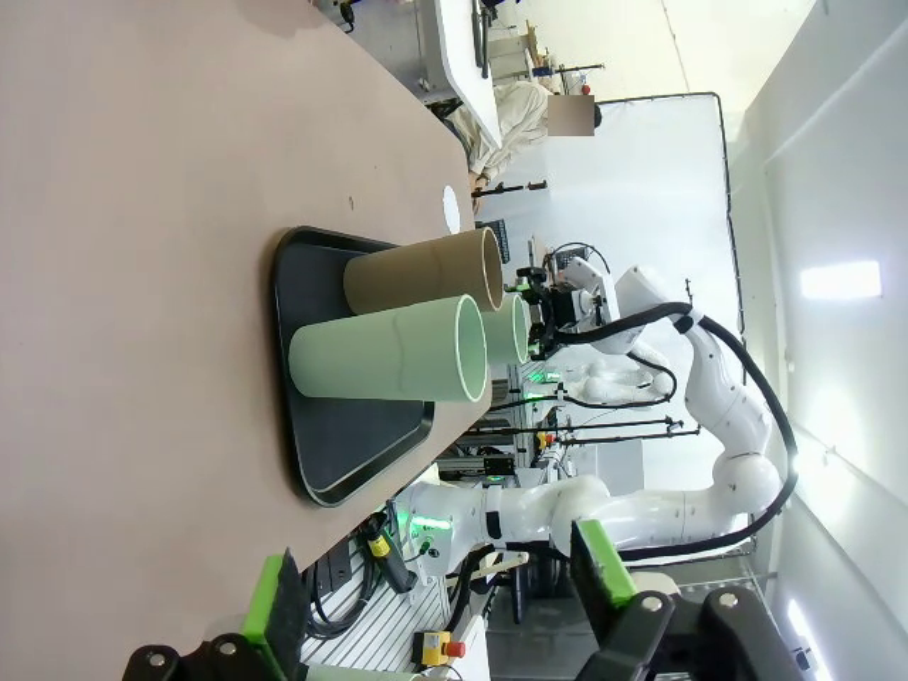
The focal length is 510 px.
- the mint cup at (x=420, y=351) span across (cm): 7.1
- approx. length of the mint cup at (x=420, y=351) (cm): 17.2
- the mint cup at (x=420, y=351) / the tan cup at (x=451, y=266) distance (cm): 13.3
